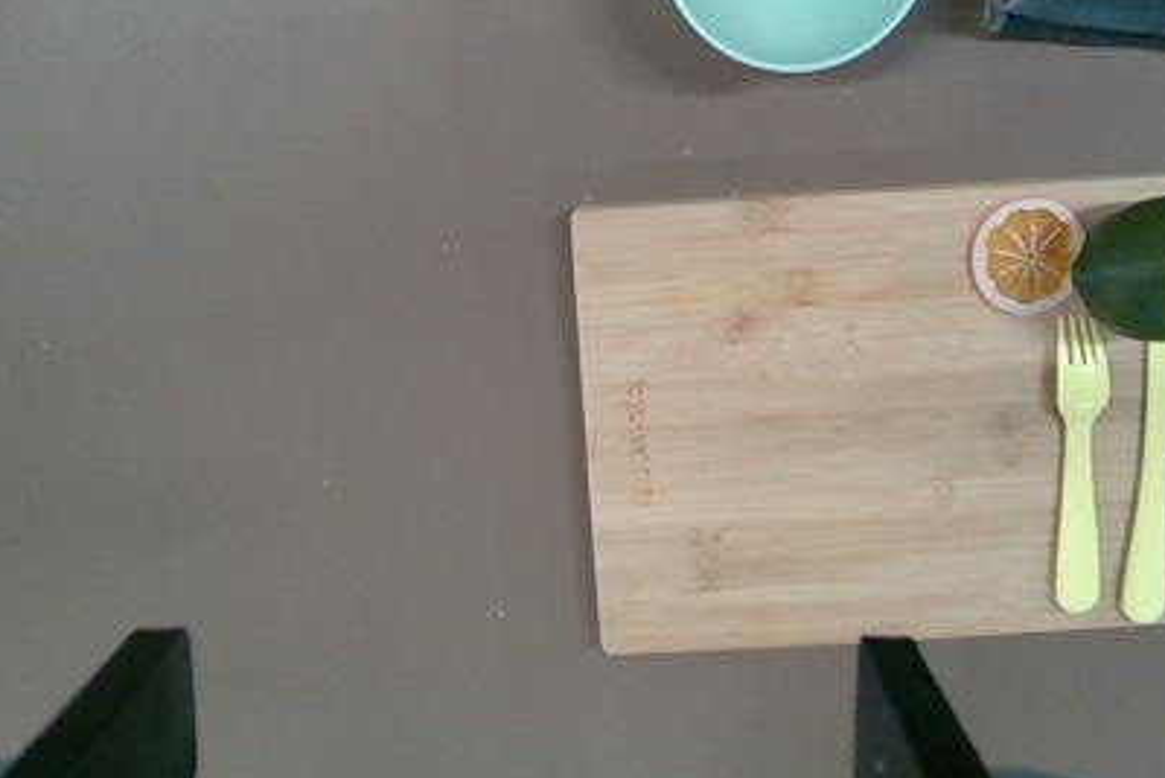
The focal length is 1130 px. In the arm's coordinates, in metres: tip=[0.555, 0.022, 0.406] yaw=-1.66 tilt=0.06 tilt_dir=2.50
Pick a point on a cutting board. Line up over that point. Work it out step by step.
Cutting board: pixel (825, 435)
Where the gripper would land: (603, 242)
Offset right in the image ≈ 0.111 m
Offset up in the image ≈ -0.100 m
Image right, in the arm's axes = (cos(yaw), sin(yaw)) = (cos(-1.66), sin(-1.66)) = (-0.089, -0.996)
Image up, in the arm's axes = (-sin(yaw), cos(yaw)) = (0.996, -0.089)
Move = offset right × image right + offset up × image up = 0.111 × (-0.089, -0.996) + (-0.100) × (0.996, -0.089) = (-0.109, -0.102) m
Target = tip + move = (0.555, 0.022) + (-0.109, -0.102) = (0.446, -0.080) m
Length of the move = √((-0.109)² + (-0.102)²) = 0.149 m
Lined up already (within 0.02 m)? 0.149 ≥ 0.02, so no
